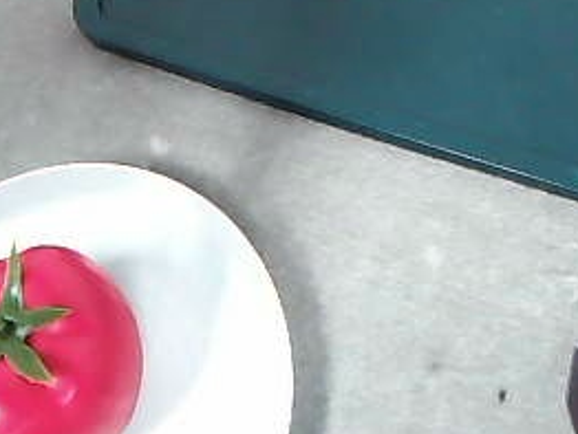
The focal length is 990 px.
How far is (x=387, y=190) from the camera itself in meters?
0.391

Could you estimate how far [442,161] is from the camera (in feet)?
1.283

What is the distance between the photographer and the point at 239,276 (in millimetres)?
377

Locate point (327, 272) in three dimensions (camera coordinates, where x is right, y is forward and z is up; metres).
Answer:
(0.015, 0.384, -0.021)

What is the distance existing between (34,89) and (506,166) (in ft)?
0.694

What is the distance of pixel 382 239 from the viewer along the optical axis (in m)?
0.384

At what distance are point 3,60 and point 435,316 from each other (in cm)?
23.2

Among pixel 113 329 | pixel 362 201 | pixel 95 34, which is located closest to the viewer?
pixel 113 329

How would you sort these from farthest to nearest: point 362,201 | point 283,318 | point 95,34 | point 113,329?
point 95,34
point 362,201
point 283,318
point 113,329

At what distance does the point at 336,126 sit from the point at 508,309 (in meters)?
0.099

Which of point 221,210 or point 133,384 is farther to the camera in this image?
point 221,210

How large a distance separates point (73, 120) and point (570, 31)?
0.211m

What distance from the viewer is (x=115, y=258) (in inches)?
15.65

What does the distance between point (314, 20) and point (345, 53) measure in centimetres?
2.3

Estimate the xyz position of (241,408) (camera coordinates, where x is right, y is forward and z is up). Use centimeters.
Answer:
(-1.7, 36.4, -6.9)

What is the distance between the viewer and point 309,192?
0.398m

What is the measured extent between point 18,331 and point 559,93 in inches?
8.60

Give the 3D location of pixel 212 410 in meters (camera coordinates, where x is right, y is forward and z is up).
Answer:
(-0.028, 0.367, -0.070)

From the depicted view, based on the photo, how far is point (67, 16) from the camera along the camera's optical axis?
457 millimetres

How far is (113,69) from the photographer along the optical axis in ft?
1.441

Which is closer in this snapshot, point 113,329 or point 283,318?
point 113,329

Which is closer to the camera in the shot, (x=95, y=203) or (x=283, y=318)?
(x=283, y=318)

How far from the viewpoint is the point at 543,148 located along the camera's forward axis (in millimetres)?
379
